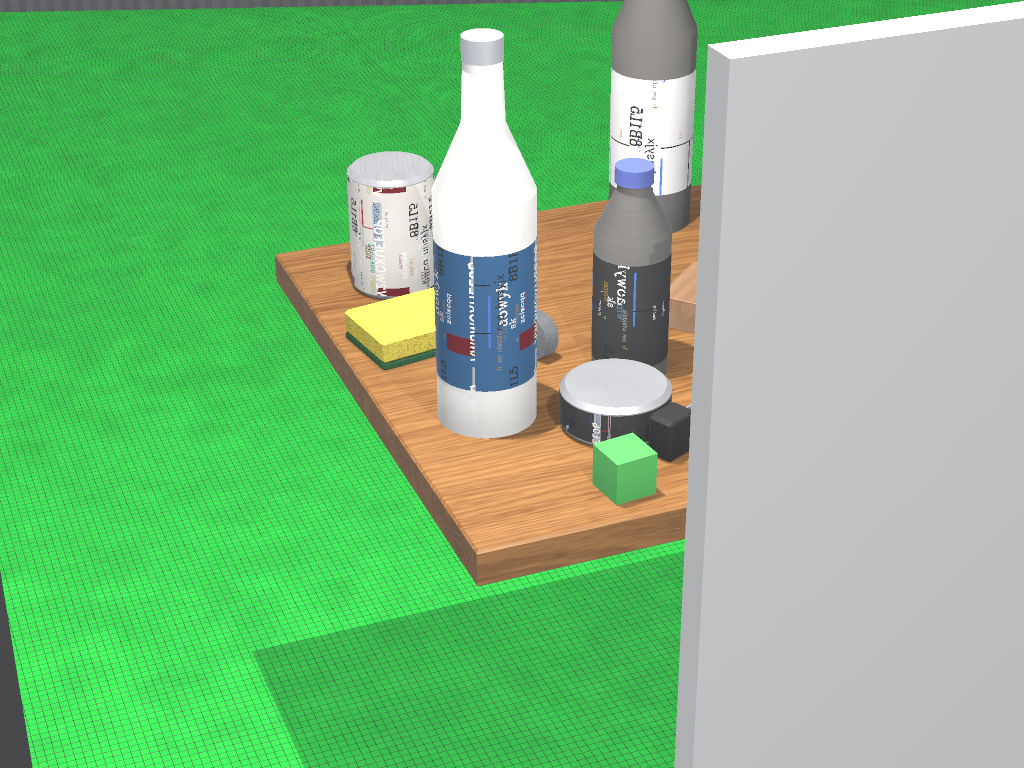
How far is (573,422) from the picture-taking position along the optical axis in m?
1.40

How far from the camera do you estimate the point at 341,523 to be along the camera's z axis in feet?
7.96

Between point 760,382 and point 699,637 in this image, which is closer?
point 760,382

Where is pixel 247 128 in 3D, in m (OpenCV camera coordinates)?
(-0.514, -0.497, 3.661)

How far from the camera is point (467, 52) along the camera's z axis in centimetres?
129.7

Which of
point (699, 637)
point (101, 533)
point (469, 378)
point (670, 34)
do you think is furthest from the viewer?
point (101, 533)

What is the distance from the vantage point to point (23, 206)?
3.33 m

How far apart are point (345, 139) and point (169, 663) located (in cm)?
164.2

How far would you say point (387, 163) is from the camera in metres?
1.60

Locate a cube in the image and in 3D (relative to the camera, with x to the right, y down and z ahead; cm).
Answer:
(624, 468), at (7.9, 5.9, 132.0)

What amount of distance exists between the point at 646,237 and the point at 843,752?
0.54 meters

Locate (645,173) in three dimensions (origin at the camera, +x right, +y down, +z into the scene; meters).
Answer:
(0.100, -0.158, 1.416)

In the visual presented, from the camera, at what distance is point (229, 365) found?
2807mm

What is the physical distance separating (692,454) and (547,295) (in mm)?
752

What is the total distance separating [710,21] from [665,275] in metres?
2.89

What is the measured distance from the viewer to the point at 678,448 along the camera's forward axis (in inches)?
54.35

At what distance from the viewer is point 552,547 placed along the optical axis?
4.276 ft

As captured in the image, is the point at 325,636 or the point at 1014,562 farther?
the point at 325,636

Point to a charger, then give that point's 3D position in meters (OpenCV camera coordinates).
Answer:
(670, 431), at (0.115, 0.035, 1.368)
